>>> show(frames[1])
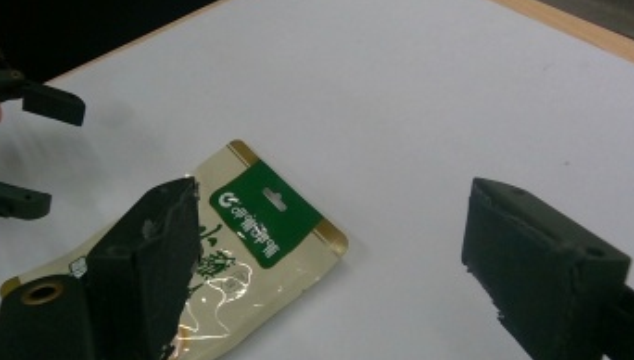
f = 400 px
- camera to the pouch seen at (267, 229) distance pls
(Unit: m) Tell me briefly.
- It's about 0.256 metres away.
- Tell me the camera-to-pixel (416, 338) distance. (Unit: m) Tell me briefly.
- Approximately 0.222 metres.
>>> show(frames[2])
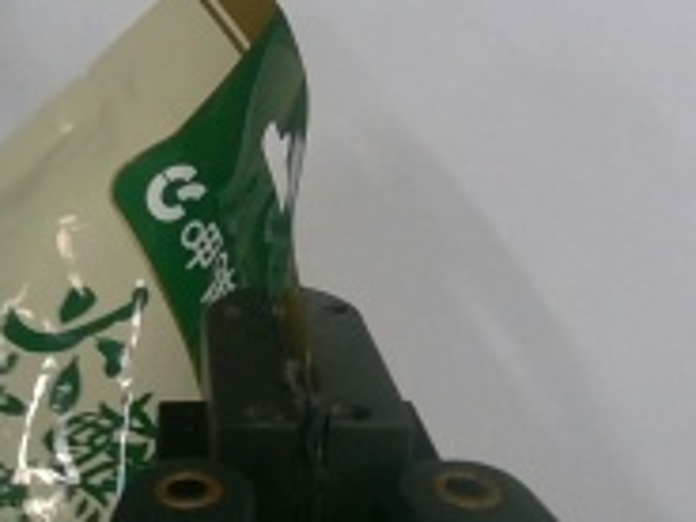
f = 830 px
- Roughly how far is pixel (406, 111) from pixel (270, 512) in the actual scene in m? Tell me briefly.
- 0.168 metres or so.
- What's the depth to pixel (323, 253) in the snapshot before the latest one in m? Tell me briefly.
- I'd estimate 0.238 metres.
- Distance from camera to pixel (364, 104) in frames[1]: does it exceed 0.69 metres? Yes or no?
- No.
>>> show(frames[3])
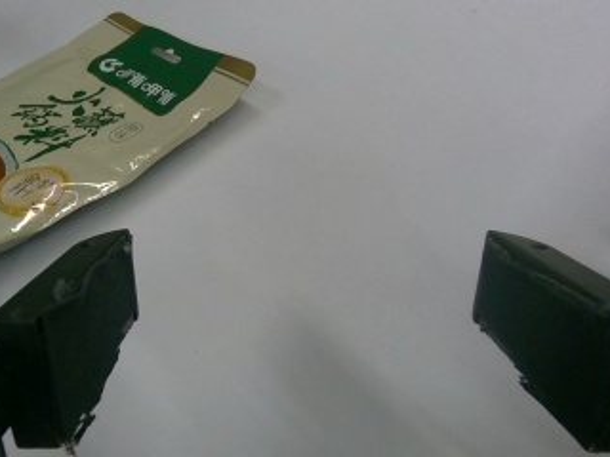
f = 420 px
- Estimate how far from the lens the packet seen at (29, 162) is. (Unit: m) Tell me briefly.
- I'd say 0.173 metres.
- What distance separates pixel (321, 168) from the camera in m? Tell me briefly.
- I'd say 0.199 metres.
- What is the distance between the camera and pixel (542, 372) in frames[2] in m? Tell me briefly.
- Maybe 0.194 metres.
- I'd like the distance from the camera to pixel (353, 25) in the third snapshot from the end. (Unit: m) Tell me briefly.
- It's roughly 0.393 metres from the lens.
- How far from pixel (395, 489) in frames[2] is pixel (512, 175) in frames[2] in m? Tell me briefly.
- approx 0.158 metres
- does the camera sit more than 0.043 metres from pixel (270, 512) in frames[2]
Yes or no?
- Yes.
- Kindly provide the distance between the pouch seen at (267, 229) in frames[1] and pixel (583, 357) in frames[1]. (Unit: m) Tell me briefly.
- Estimated: 0.201 metres.
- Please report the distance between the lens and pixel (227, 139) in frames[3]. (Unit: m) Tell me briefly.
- About 0.206 metres.
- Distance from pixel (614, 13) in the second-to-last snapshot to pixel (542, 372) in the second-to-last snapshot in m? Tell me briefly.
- My estimate is 0.116 metres.
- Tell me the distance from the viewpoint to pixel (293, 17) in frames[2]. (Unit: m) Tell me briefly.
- Estimated at 0.248 metres.
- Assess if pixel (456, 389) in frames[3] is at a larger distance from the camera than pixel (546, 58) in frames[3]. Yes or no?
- No.
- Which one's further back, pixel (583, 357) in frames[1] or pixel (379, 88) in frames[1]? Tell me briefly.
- Pixel (379, 88) in frames[1] sits farther back.
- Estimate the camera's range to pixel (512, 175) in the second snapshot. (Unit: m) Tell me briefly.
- Maybe 0.221 metres.
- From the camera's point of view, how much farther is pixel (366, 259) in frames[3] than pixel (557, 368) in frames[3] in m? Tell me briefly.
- Looks like 0.100 metres.
